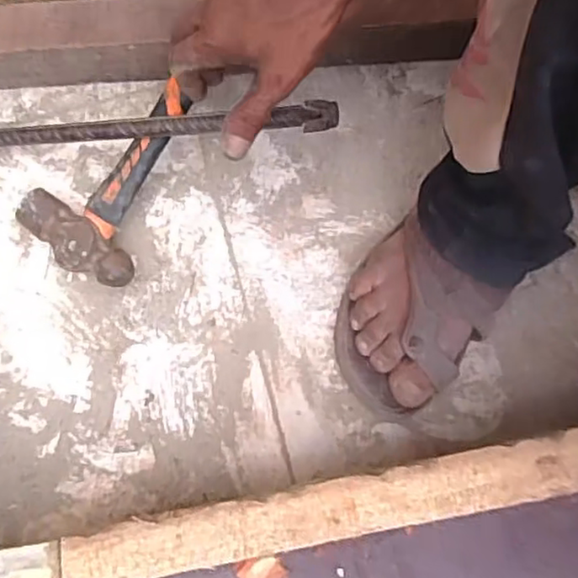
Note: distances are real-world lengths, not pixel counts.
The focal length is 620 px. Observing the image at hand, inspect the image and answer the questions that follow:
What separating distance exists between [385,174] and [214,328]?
8.34 inches

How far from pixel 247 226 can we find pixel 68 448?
0.24m

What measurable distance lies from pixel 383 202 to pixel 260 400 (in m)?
0.21

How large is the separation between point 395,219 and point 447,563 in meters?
0.27

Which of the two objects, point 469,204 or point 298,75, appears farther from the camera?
point 469,204

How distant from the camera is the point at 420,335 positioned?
0.52 metres

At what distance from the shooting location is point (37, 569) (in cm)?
40.3

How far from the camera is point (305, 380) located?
1.813 feet

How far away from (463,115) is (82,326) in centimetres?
35.3

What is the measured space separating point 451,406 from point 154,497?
25.3 centimetres

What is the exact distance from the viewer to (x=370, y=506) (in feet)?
1.46

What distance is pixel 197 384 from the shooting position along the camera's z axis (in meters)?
0.54

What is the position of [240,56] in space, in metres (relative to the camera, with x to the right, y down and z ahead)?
(-0.034, -0.159, 0.403)

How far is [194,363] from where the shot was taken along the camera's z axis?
543 millimetres

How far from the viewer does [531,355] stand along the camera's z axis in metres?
0.57

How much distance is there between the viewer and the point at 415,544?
0.49m

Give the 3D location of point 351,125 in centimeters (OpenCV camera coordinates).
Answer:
(5.5, -15.9, 58.9)

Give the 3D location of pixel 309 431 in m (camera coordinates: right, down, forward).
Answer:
(0.011, 0.111, 0.544)

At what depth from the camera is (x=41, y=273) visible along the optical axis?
540 millimetres
